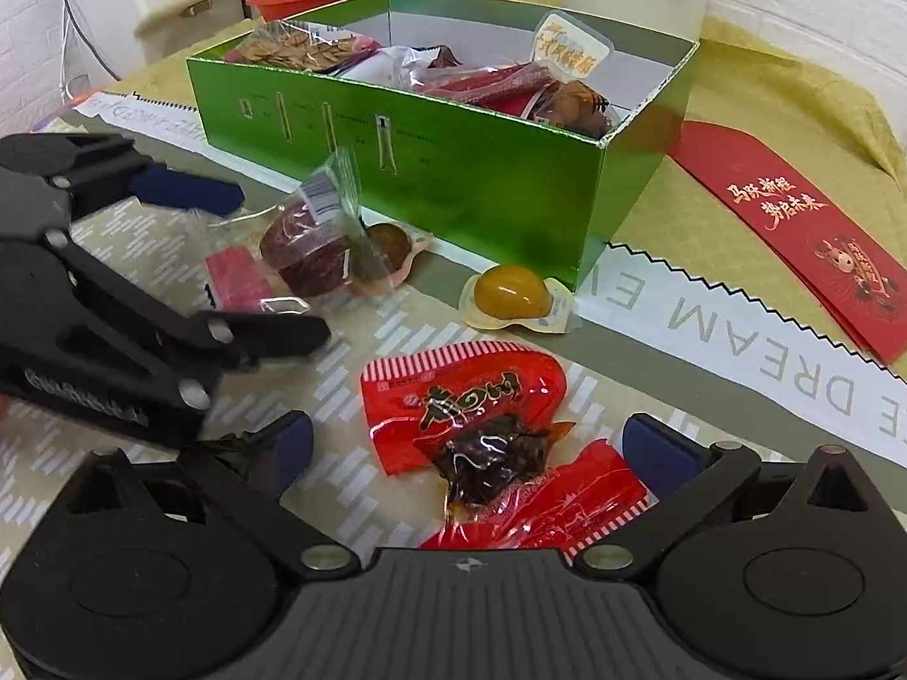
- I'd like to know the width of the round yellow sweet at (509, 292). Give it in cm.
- 2.9 cm
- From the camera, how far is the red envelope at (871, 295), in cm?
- 19.4 cm
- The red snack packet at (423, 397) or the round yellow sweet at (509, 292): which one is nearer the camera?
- the red snack packet
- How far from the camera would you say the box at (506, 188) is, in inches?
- 7.0 in
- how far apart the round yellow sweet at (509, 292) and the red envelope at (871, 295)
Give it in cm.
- 20.4 cm
